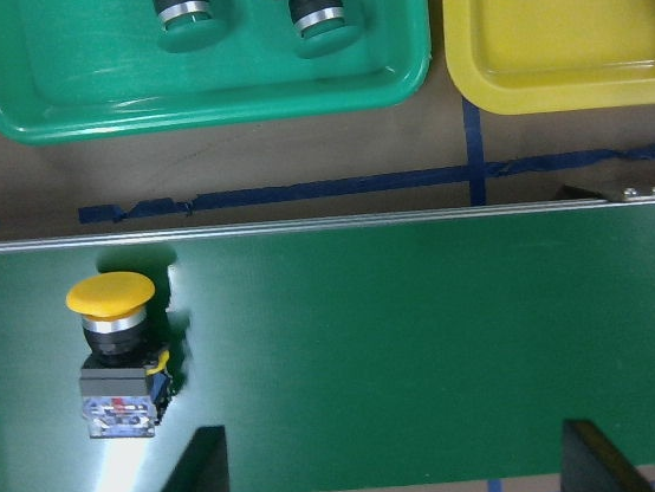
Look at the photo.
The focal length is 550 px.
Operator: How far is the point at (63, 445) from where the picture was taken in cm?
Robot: ~30.5 centimetres
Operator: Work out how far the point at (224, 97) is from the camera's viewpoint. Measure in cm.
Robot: ~31.6 centimetres
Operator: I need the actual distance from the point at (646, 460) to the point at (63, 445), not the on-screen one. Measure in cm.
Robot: ~32.1 centimetres
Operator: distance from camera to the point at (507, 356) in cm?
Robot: ~29.1 centimetres
